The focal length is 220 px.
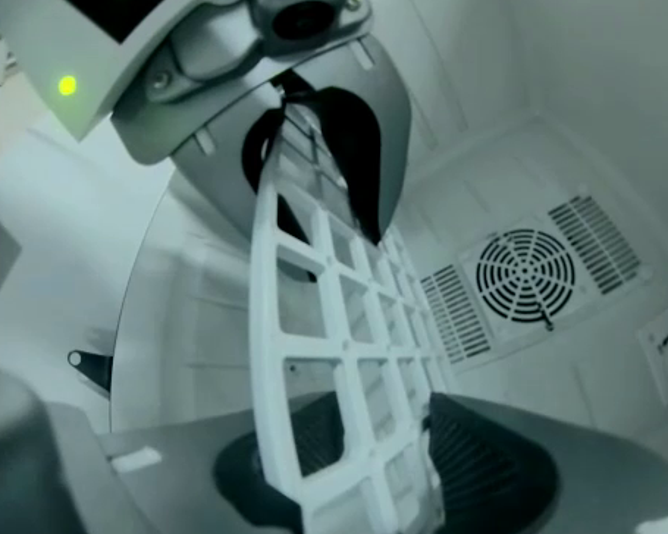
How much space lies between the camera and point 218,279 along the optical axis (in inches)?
9.55

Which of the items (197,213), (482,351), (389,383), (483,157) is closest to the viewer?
(389,383)

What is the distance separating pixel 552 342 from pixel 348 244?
0.527 feet

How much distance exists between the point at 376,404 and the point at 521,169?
0.901ft

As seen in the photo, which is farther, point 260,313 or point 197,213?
point 197,213

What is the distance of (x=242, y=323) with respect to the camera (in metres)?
0.24

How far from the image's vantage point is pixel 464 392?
0.456 feet

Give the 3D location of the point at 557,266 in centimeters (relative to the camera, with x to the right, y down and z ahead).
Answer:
(16.7, -0.5, 11.6)

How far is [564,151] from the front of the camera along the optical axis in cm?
13.1

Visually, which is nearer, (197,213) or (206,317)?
(206,317)

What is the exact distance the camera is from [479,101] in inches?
6.67

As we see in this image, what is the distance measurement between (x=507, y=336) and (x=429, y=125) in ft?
0.71

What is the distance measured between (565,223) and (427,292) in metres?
0.14

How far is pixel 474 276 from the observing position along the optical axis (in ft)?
0.54

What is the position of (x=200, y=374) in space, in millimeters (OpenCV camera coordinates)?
(-124, 93, 179)

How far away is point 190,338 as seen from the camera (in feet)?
0.62

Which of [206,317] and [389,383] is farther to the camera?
[206,317]

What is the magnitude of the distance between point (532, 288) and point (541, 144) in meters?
0.16

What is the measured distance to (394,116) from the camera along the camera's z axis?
0.09 m

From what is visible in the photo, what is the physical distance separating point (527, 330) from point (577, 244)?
83 millimetres

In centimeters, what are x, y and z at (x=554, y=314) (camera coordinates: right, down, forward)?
(15.8, 3.2, 11.0)

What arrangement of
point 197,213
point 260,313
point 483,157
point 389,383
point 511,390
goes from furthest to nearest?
point 197,213, point 483,157, point 511,390, point 389,383, point 260,313

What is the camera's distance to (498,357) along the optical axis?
0.428 ft
